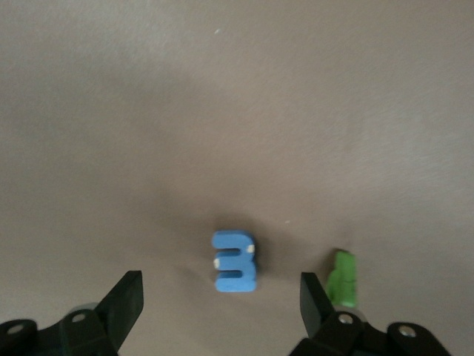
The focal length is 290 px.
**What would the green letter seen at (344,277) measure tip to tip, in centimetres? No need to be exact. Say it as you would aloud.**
three centimetres

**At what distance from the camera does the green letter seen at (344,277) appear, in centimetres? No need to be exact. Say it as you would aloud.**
sixteen centimetres

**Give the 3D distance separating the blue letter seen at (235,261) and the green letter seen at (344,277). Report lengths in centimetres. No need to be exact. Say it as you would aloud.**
six centimetres

